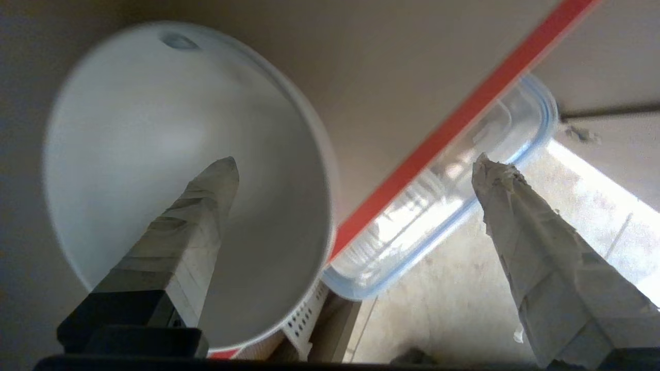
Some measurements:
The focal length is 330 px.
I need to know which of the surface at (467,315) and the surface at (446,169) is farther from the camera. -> The surface at (467,315)
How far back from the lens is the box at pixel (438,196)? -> 0.339 metres
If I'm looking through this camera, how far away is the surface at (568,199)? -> 0.548 metres
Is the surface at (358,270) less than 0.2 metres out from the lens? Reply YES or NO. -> NO
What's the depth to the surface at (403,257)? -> 0.351 metres
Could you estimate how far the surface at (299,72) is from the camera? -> 0.152 metres
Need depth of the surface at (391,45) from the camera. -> 0.140 metres
